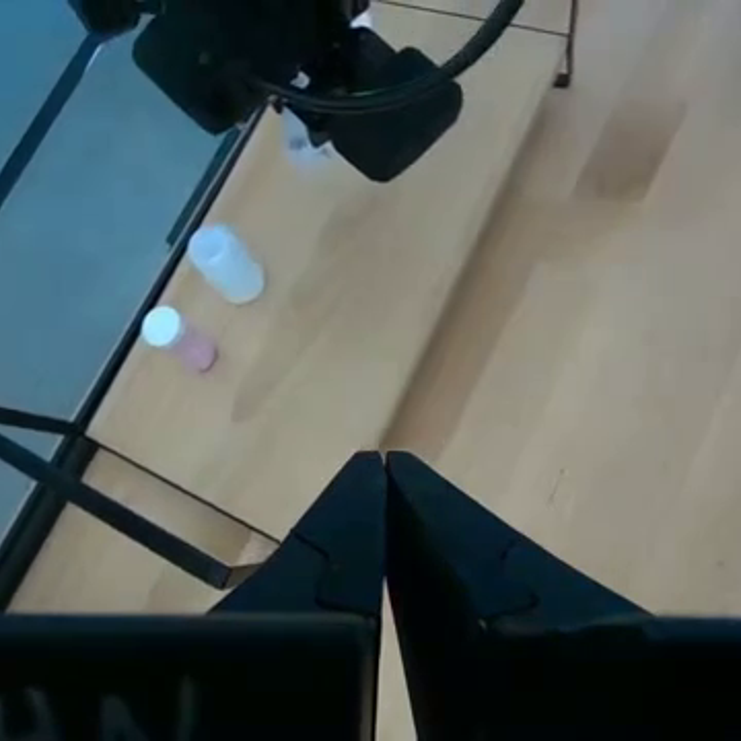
For a two-finger grasp, how wide is the white bottle at (227, 264)?
Answer: 1.4 inches
The white bottle at (227, 264) — depth?
Answer: 17.1 inches
